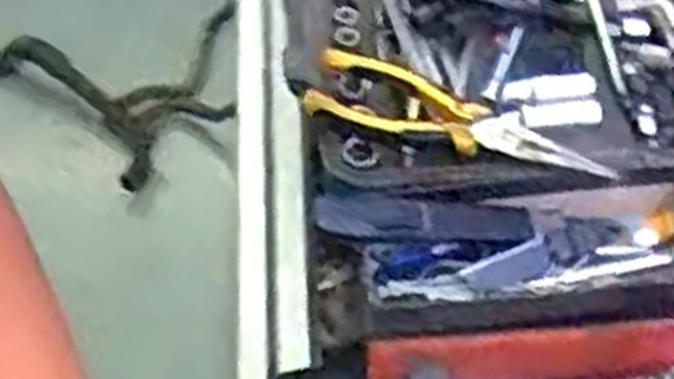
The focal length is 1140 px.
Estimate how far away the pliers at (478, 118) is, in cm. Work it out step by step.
Edges: (302, 92), (619, 174)
Physical span across the line of sight ≈ 20.2 cm
Span in pixels = sqrt((619 - 302)^2 + (174 - 92)^2) = 327 px
Depth = focal length * physical span / span in pixels = 1140 * 20.2 / 327 = 70.4 cm
